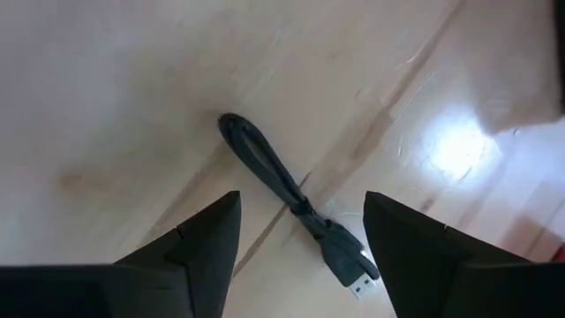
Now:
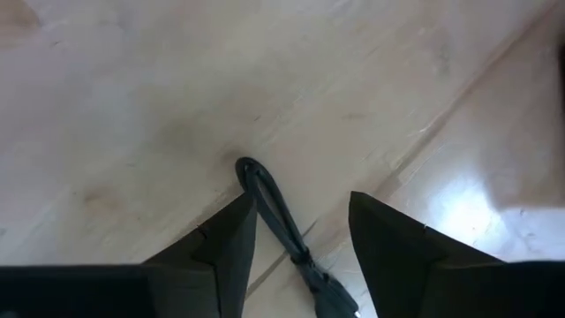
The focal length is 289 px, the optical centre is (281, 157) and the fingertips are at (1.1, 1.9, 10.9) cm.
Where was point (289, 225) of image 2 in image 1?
[284, 178]
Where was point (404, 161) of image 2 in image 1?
[394, 95]
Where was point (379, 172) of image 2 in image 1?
[370, 110]
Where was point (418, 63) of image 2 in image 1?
out of view
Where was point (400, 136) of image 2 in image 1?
[387, 70]
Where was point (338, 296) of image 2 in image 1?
[342, 238]
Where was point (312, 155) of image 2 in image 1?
[299, 101]
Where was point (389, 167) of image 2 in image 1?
[380, 103]
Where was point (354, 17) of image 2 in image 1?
out of view
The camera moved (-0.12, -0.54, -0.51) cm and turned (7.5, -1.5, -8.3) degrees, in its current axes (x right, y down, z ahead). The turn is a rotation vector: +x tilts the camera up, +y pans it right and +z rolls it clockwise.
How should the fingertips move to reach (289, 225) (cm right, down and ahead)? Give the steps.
Match in image 1: (284, 178)
Lens distortion: small
Without the rotation = (284, 178) rotated by (-7.5, 1.5, 8.3) degrees = (286, 217)
Parallax in y = 217 − 225 = -8 px, too small to triangulate
Depth ≈ 13.5 cm
Right of the camera = (x − centre x) × depth / focal length = (289 − 281) × 13.5 / 289 = 0.4 cm
Down from the camera = (y − centre y) × depth / focal length = (225 − 157) × 13.5 / 289 = 3.2 cm
From the fingertips = (right, down, depth) − fingertips = (0.4, 3.2, 13.5) − (1.1, 1.9, 10.9) = (-0.7, 1.3, 2.6) cm
Between the fingers? no
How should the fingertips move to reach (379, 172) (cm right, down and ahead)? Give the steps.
Match in image 1: (370, 110)
Lens distortion: small
Without the rotation = (370, 110) rotated by (-7.5, 1.5, 8.3) degrees = (381, 162)
Parallax in y = 162 − 172 = -10 px
Pixels from centre = 162 − 157 = 5 px
Depth = (focal length × move down − pixels from centre × move ahead) / parallax = (289 × (-0.54) − 5 × (-0.51)) / (-10) = (-156.06 − (-2.55)) / (-10) = -153.51 / (-10) = 15.4 cm
Right of the camera = (x − centre x) × depth / focal length = (379 − 281) × 15.4 / 289 = 5.2 cm
Down from the camera = (y − centre y) × depth / focal length = (172 − 157) × 15.4 / 289 = 0.8 cm
From the fingertips = (right, down, depth) − fingertips = (5.2, 0.8, 15.4) − (1.1, 1.9, 10.9) = (4.1, -1.1, 4.5) cm
Between the fingers? no
